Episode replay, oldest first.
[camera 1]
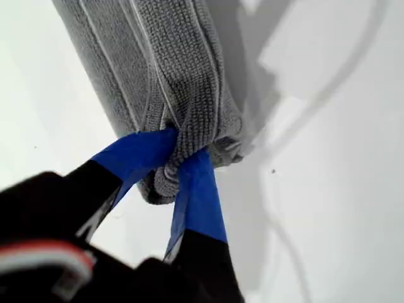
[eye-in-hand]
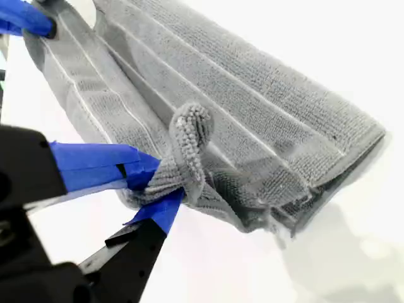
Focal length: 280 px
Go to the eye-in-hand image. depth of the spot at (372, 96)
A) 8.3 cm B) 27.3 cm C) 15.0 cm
C
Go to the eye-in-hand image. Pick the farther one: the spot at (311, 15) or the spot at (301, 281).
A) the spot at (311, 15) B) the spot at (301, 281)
B
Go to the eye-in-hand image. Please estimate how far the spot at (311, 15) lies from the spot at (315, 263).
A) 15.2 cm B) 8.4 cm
A
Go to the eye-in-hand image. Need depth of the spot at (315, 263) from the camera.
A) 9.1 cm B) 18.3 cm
B
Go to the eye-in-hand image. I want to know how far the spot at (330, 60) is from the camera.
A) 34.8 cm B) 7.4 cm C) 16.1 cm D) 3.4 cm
C
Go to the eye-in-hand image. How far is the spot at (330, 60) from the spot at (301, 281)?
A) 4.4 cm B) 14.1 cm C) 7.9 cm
B
